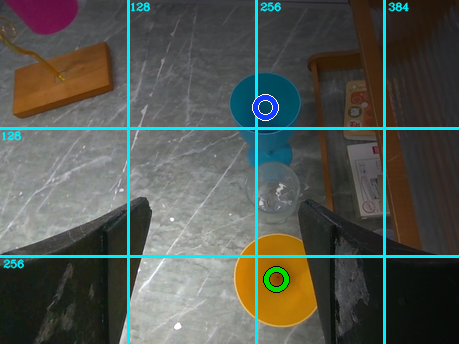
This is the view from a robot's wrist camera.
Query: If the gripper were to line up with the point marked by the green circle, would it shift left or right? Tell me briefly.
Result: Right.
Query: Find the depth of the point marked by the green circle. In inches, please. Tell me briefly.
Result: Somewhere near 14.4 inches.
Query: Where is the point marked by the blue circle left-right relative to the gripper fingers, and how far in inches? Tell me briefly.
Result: Best guess: 1.8 inches right.
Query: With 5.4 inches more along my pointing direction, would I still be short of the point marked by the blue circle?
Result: Yes
